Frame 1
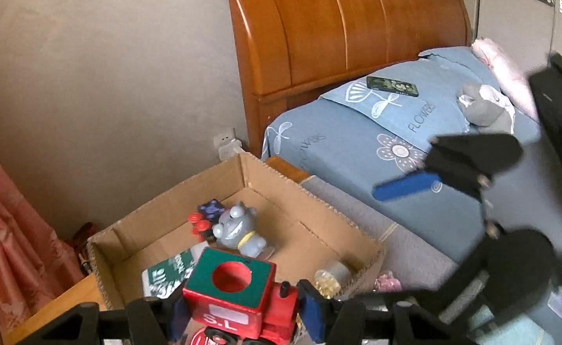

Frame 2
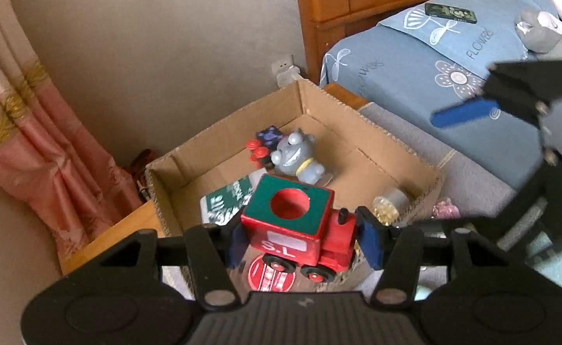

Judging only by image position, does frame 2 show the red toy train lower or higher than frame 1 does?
higher
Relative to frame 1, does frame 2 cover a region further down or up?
down
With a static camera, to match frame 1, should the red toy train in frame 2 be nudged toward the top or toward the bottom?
toward the bottom
